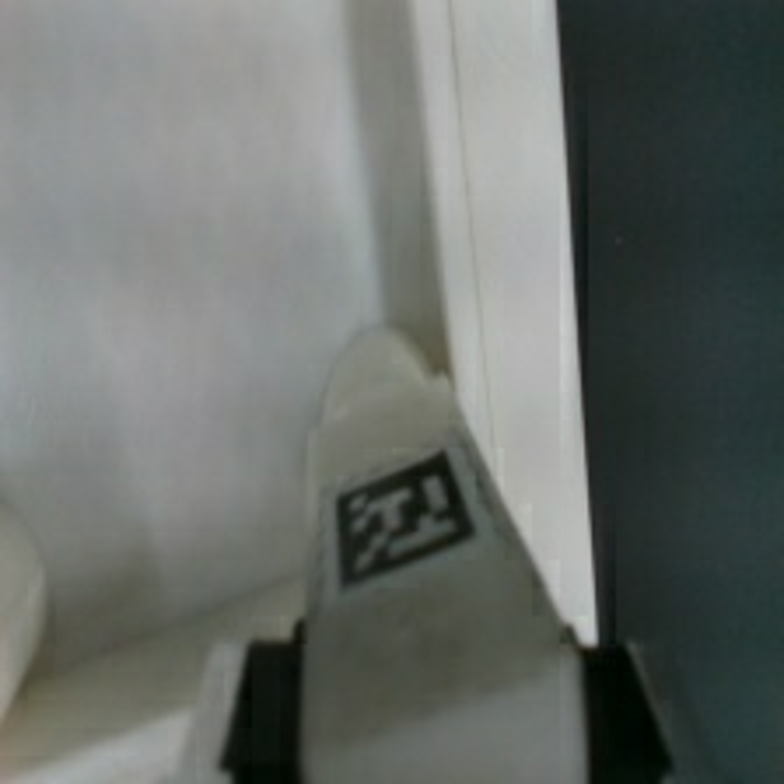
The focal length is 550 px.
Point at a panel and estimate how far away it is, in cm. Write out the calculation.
Position in the image: (491, 211)
Opposite edges: (449, 327), (574, 314)
Apparent size = sqrt((574 - 449)**2 + (327 - 314)**2) = 126 px
True size ~ 2.8 cm
Depth = focal length * true size / apparent size = 550 * 2.8 / 126 = 12.2 cm
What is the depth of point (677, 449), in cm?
16.3
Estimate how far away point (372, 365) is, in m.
0.139
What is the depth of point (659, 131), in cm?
14.6
